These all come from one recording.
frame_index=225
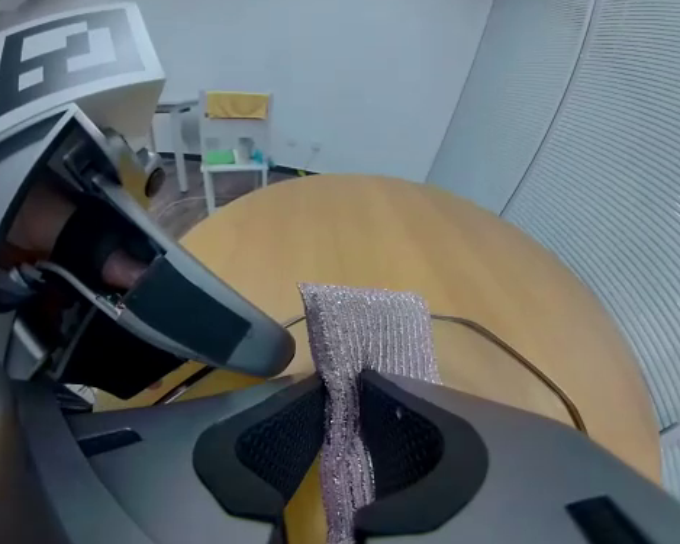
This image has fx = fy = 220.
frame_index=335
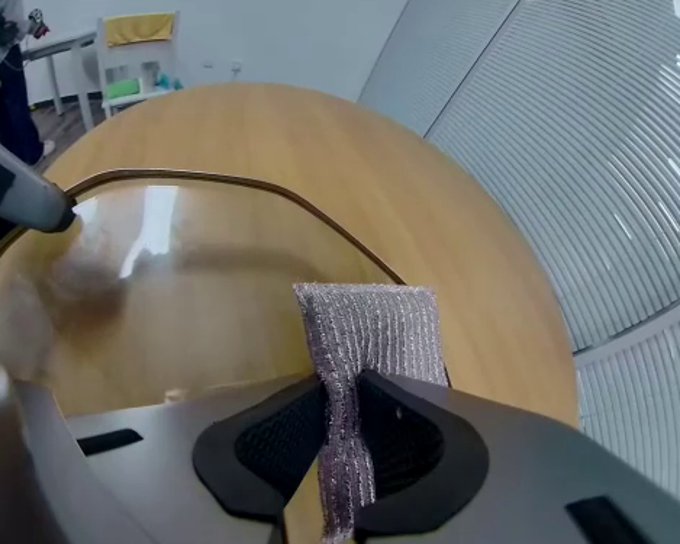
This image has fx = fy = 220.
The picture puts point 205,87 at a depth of 13 inches.
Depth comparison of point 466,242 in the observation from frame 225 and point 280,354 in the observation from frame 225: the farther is point 466,242 in the observation from frame 225.
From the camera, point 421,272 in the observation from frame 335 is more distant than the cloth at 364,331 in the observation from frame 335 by 6 inches.
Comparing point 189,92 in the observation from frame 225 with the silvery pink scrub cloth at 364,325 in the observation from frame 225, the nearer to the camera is the silvery pink scrub cloth at 364,325 in the observation from frame 225.
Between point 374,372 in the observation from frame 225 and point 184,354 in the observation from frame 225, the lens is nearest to point 184,354 in the observation from frame 225.
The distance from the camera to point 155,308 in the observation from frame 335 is 5 inches.
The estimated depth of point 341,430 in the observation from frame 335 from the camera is 4 inches.
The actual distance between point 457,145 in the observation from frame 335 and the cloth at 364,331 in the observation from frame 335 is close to 38 inches.
